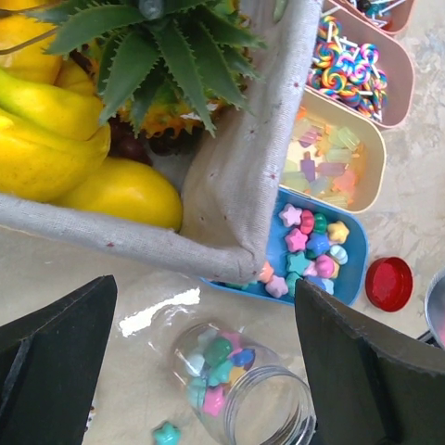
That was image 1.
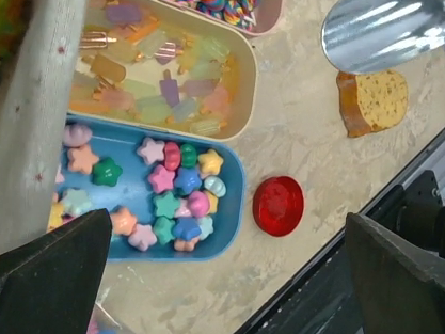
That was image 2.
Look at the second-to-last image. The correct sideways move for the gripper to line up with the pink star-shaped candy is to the right.
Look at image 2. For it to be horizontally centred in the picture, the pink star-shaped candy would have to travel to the right.
